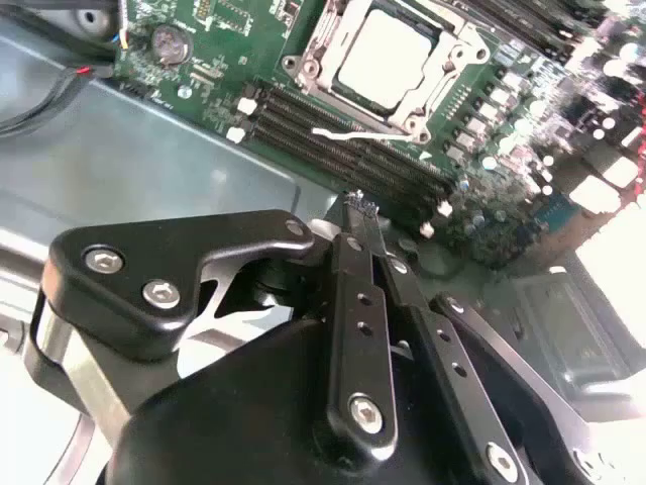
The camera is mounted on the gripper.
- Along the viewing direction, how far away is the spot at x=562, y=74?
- about 6 in
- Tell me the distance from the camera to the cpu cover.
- about 6 in
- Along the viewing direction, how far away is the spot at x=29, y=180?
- about 7 in
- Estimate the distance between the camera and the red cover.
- I can't spot any red cover.
